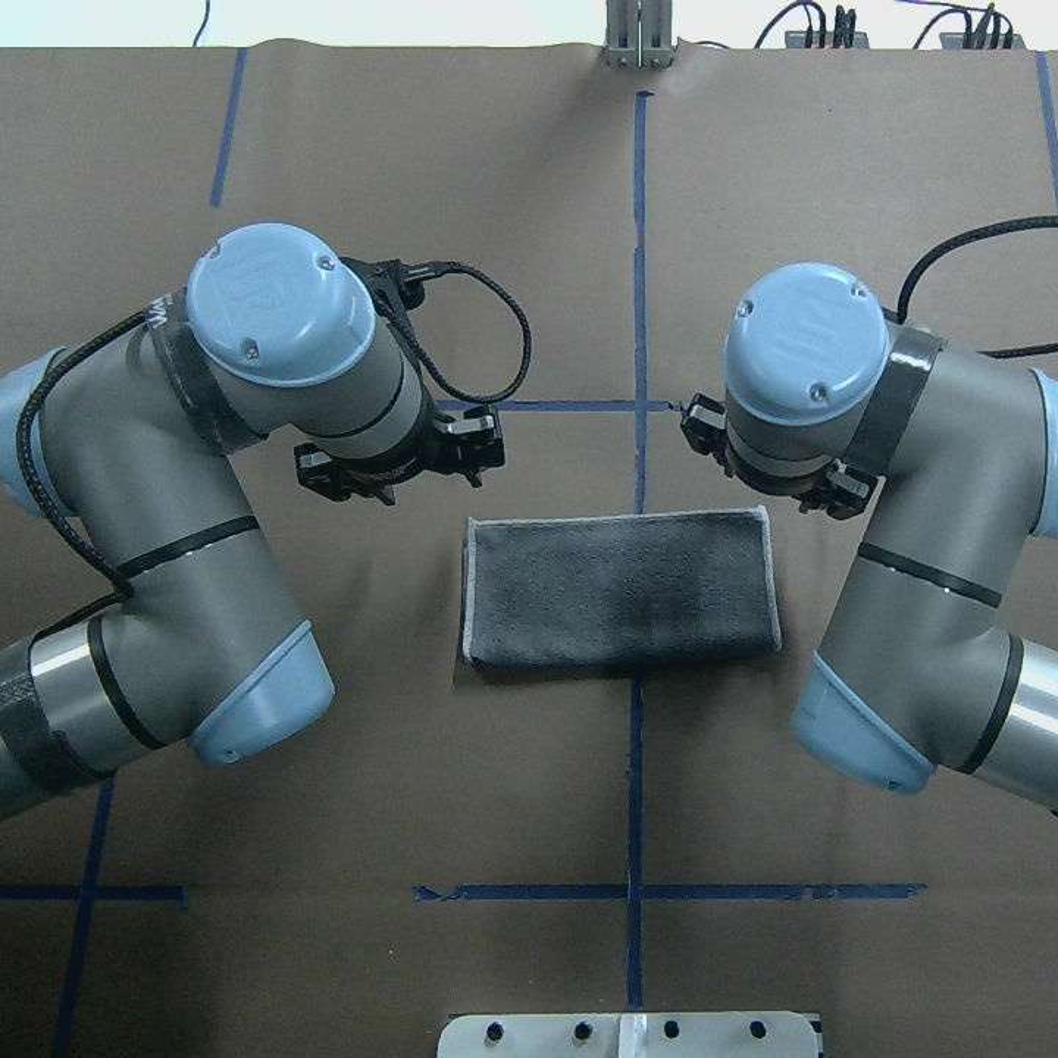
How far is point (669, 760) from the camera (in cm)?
78.9
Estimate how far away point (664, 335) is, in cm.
92.4
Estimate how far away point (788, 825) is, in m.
0.772
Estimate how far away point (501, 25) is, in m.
1.193
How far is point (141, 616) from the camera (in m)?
0.500
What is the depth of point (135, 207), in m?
0.972
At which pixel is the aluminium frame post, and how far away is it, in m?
(638, 33), 0.990 m
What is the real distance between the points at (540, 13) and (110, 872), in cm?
99.7
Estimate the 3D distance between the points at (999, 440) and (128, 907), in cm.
68.5
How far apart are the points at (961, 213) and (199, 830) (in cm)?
84.5
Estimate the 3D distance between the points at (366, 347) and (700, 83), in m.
0.647
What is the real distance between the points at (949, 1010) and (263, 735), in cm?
52.0
